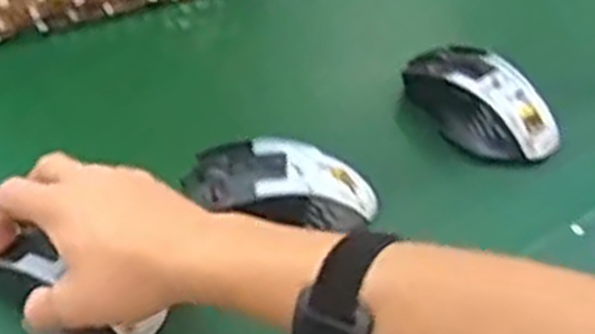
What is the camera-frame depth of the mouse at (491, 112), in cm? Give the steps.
Edges: (428, 51), (541, 163)
Physical size across the view ≈ 11.0 cm
Size in the image = √((541 - 428)² + (163 - 51)²) = 159 px
Focal length ≈ 1010 px
Distance from the camera = focal length · physical size / size in the image = 1010 · 11.0 / 159 = 69.9 cm
